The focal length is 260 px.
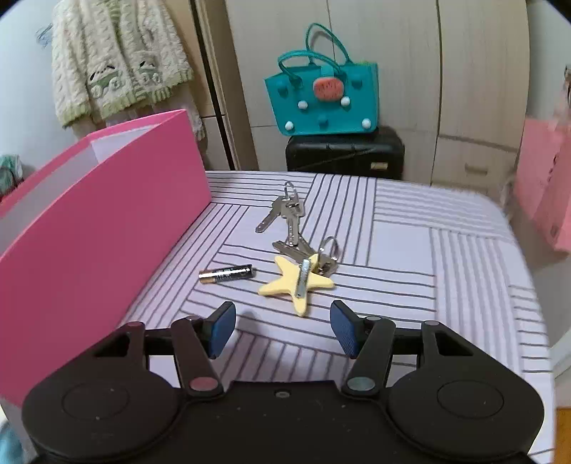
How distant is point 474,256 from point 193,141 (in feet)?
0.952

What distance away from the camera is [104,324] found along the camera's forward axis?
6.71 inches

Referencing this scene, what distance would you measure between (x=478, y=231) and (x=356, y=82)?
0.581 m

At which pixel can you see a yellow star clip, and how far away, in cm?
(298, 280), 18.6 cm

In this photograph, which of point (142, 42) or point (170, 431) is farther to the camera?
point (142, 42)

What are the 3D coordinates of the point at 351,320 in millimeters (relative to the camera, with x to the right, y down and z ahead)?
(27, 28, 98)

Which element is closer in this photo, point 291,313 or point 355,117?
point 291,313

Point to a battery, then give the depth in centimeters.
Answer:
[226, 273], 20.3 centimeters

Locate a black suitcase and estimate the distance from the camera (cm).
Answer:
(344, 153), 70.9 cm

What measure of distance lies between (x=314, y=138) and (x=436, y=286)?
2.204 ft

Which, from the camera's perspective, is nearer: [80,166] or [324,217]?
[324,217]

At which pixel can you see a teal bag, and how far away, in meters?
[323, 96], 0.630 meters

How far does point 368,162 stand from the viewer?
0.706 metres

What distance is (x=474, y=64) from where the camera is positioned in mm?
527

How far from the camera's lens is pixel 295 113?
0.715 meters

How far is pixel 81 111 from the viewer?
2.022ft

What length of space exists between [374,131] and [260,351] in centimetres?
77.4

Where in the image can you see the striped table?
[410, 250]

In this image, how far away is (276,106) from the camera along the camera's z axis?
713 millimetres

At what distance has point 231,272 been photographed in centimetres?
20.3

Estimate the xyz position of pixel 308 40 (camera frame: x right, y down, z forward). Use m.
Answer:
(0.085, -0.681, 0.676)

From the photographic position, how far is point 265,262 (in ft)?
0.711
